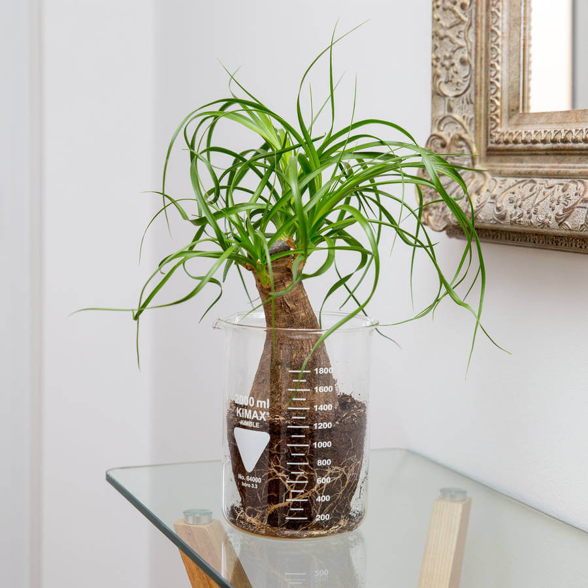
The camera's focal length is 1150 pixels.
Operator: Distance between the clear glass container located at (295, 426) and the potted plant located at (278, 259) please
Answer in metres.
Robot: Roughly 0.145m.
Operator: Please tell me the depth of the clear glass container as seen from the camera. Answer in metres.
Robot: Roughly 0.981m.
Operator: Report the depth value at the ponytail palm. Answer in metres.
Robot: Roughly 0.948m.
Operator: Based on this photo, what's the distance between the ponytail palm located at (308, 208) and the point at (496, 486) in metres?
Robot: Roughly 0.407m.
